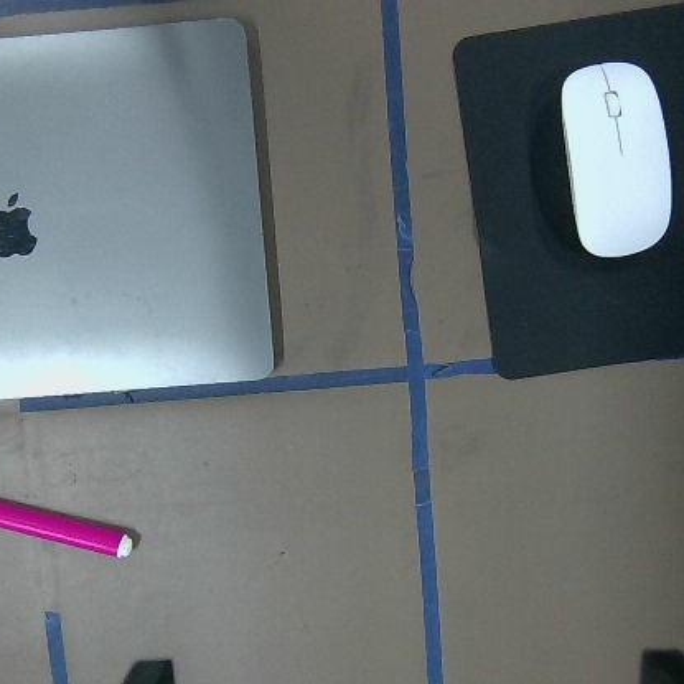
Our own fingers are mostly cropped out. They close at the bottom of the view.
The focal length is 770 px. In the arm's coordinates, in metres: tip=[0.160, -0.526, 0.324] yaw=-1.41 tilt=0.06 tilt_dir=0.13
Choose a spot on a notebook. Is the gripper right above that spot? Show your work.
Notebook: at (40, 210)
Spot straight below the gripper: (366, 462)
Error right in the image ≈ -0.195 m
Error up in the image ≈ 0.160 m
Image right, in the arm's axes = (cos(yaw), sin(yaw)) = (cos(-1.41), sin(-1.41)) = (0.160, -0.987)
Image up, in the arm's axes = (-sin(yaw), cos(yaw)) = (0.987, 0.160)
Move = error right · image right + error up · image up = -0.195 · (0.160, -0.987) + 0.160 · (0.987, 0.160) = (0.127, 0.218) m
Target = tip + move = (0.160, -0.526) + (0.127, 0.218) = (0.287, -0.308) m
Length of the move = √(0.127² + 0.218²) = 0.252 m
Lined up (within 0.02 m)? 0.252 ≥ 0.02, so no
